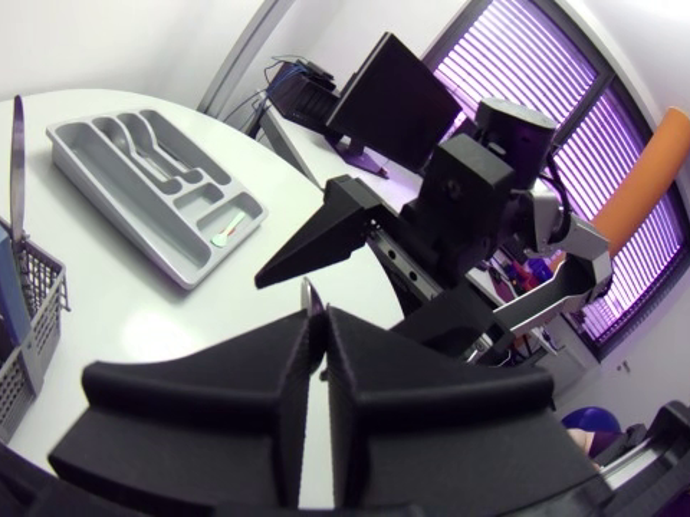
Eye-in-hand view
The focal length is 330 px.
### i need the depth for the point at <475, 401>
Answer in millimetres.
approx. 40 millimetres

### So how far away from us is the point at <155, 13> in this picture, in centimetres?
approx. 56.8 centimetres

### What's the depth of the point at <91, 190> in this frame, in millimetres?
approx. 352 millimetres

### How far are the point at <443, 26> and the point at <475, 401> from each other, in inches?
approx. 92.1 inches

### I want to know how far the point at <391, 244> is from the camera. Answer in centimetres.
approx. 20.4 centimetres

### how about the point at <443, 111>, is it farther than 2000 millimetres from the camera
no

